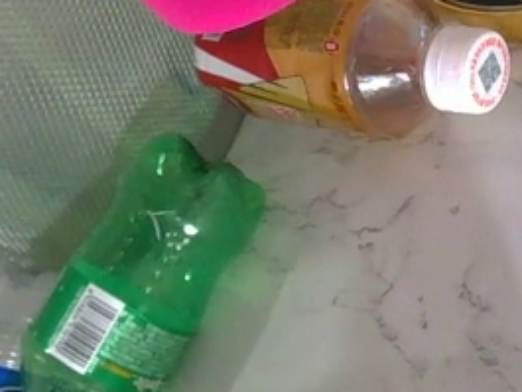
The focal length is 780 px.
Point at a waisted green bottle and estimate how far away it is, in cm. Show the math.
Location: (140, 284)
Edge pixels: (50, 296), (175, 371)
Size in pixels = √((175 − 50)² + (371 − 296)²) = 146 px
True size ≈ 5.9 cm
Depth = focal length × true size ÷ size in pixels = 780 × 5.9 ÷ 146 = 31.5 cm
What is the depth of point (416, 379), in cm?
26.8
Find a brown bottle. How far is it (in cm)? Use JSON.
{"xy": [349, 67], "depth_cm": 28.0}
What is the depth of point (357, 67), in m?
0.280
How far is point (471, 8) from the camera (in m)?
0.300
